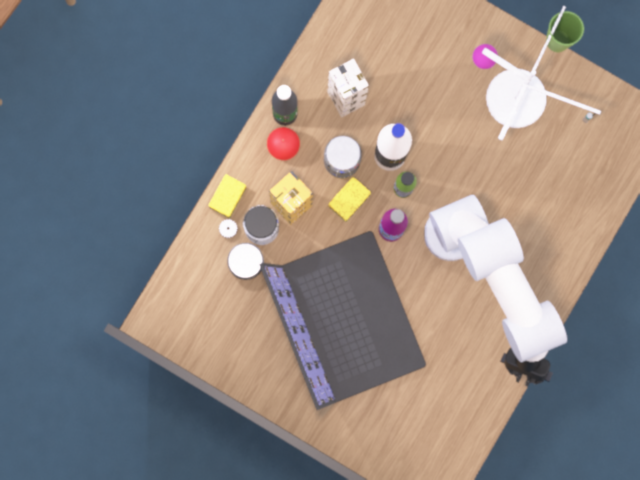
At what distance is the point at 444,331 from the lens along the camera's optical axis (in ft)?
11.098

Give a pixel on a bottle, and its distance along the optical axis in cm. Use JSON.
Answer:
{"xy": [392, 147], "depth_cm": 321.3}

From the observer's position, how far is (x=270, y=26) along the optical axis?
4352mm

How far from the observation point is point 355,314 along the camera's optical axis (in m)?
3.373

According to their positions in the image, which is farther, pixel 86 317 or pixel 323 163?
pixel 86 317

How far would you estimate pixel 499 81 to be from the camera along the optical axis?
3443 mm

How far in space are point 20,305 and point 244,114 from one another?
875 mm

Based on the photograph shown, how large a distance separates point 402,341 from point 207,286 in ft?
1.566

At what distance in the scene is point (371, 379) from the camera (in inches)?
132.08

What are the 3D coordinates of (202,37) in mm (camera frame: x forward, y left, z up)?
(4345, 356, 613)

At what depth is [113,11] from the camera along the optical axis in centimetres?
435.2

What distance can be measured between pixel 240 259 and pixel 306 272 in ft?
0.522

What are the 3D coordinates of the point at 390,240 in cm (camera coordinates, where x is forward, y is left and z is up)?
(338.1, -16.6, -0.1)

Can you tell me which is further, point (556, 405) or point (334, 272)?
point (556, 405)

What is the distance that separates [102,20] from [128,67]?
16.6 cm

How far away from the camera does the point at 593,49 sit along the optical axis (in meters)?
4.357

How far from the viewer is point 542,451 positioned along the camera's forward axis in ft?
13.805
